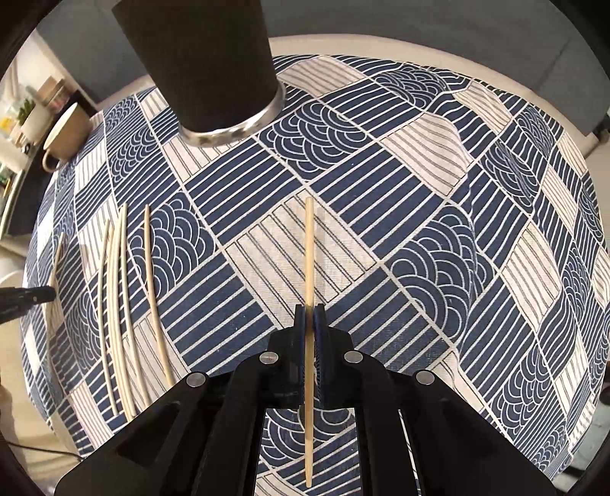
<question>From the camera's point of view, is the spot at (x=344, y=223) or the spot at (x=259, y=387) farther away?</question>
<answer>spot at (x=344, y=223)</answer>
<question>Depth-wise, the spot at (x=391, y=409) or the spot at (x=433, y=231): which comes first?</question>
<answer>spot at (x=391, y=409)</answer>
<question>Guess how far the spot at (x=198, y=380) is from the lens. Measure in cm. Leave out the unit.</question>
<answer>6.5</answer>
<question>How far back from the lens is the spot at (x=304, y=296)? Measure in cm. Leave out the unit.</question>
<answer>14.6</answer>
<question>Give me the depth of the spot at (x=300, y=299). Measure in cm. Leave out the unit.</question>
<answer>14.6</answer>
